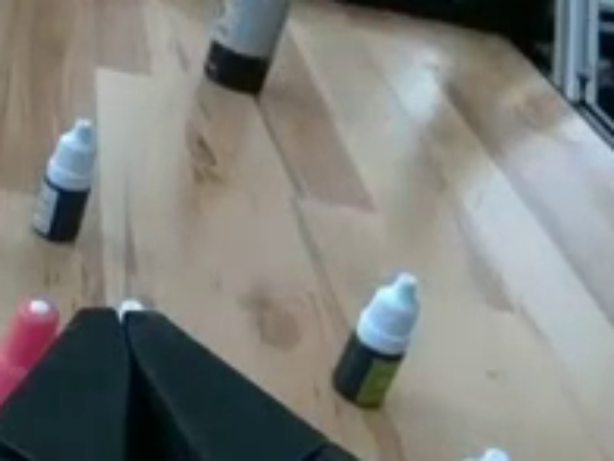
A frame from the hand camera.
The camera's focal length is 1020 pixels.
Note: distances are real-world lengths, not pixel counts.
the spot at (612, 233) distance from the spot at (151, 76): 10 inches.
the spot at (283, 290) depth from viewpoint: 16 inches.
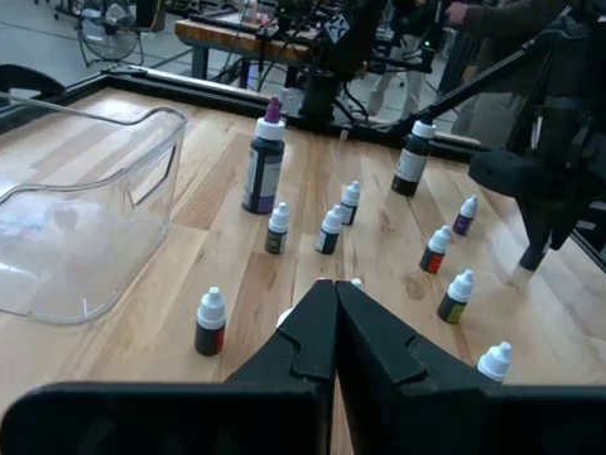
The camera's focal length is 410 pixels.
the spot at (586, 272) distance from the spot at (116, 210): 19 inches.
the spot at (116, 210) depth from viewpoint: 10 inches.
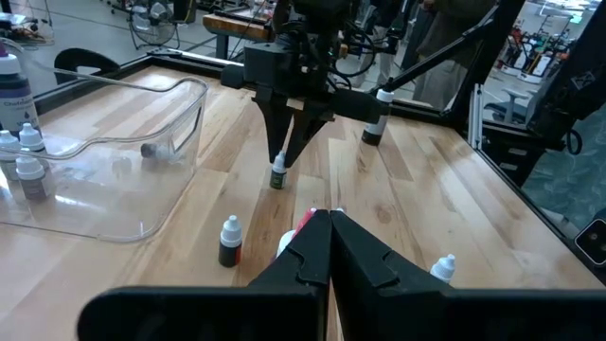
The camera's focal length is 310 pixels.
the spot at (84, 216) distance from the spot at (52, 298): 3 inches.
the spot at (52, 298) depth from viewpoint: 8 inches.
